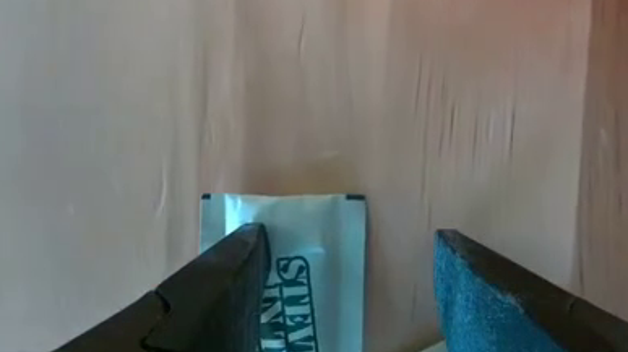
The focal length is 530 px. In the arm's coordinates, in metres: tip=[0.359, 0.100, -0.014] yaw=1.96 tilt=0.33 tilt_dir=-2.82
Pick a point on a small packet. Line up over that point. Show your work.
Small packet: at (312, 300)
Going straight down, the gripper lands at: (355, 257)
Offset right in the picture ≈ -0.009 m
Offset up in the picture ≈ -0.007 m
Picture right, in the arm's axes = (cos(yaw), sin(yaw)) = (cos(1.96), sin(1.96)) = (-0.379, 0.925)
Picture up, in the arm's axes = (-sin(yaw), cos(yaw)) = (-0.925, -0.379)
Move = offset right × picture right + offset up × picture up = -0.009 × (-0.379, 0.925) + (-0.007) × (-0.925, -0.379) = (0.010, -0.006) m
New position = tip + move = (0.359, 0.100) + (0.010, -0.006) = (0.369, 0.094) m
Length of the move = √(0.010² + (-0.006)²) = 0.012 m
Lined up before the move (within 0.02 m)? 0.012 < 0.02, so yes
